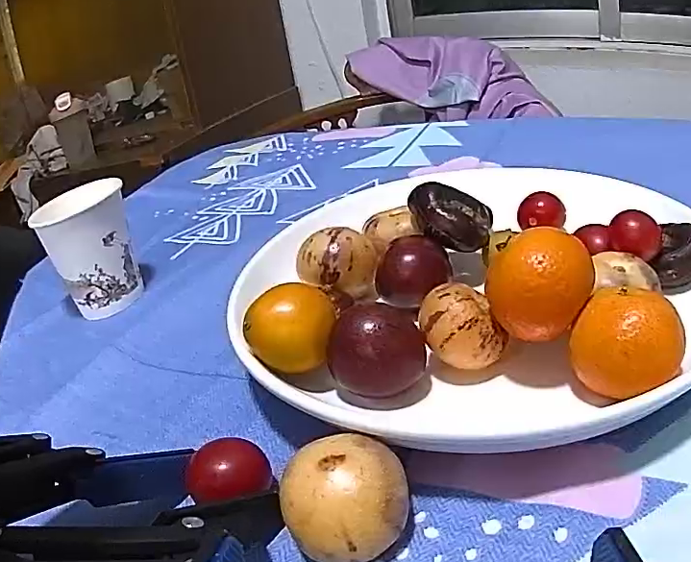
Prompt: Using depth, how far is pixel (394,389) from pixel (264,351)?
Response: 55 mm.

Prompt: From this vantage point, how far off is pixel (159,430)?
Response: 274 mm.

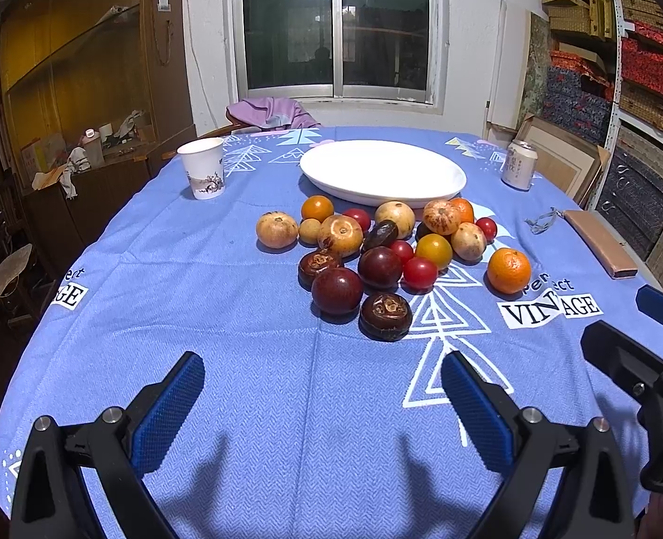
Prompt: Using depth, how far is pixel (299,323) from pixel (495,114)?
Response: 1758 mm.

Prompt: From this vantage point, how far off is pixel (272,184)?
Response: 439 mm.

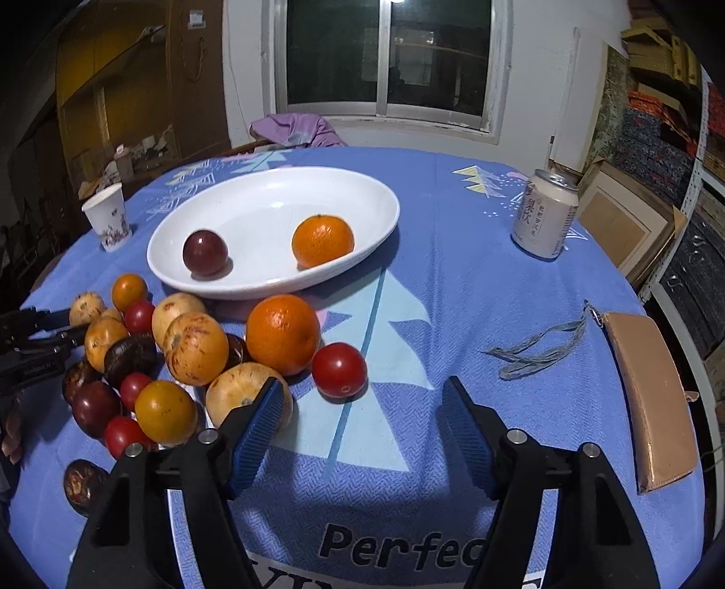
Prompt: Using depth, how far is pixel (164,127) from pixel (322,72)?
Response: 914 mm.

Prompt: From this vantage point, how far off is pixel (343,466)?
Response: 125 mm.

